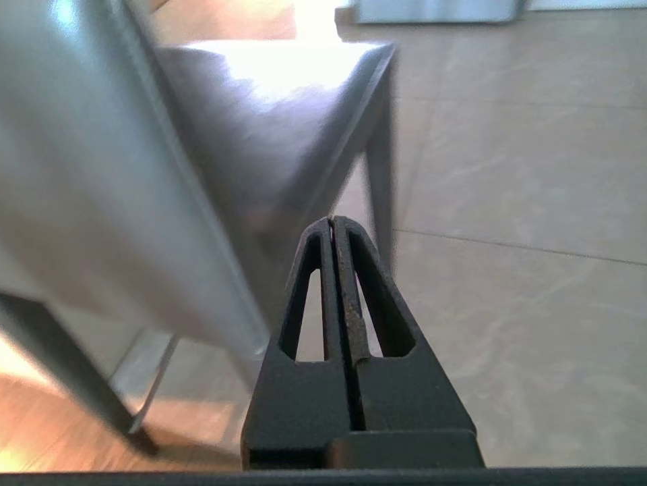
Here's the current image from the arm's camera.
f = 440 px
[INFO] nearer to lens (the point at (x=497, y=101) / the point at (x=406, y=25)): The point at (x=497, y=101)
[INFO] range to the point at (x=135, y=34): 15.3 centimeters
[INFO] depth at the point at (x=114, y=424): 66.0 centimeters
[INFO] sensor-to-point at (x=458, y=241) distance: 105.1 centimeters
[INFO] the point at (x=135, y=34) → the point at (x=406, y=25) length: 193.8 centimeters
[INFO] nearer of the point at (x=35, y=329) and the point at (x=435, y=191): The point at (x=35, y=329)
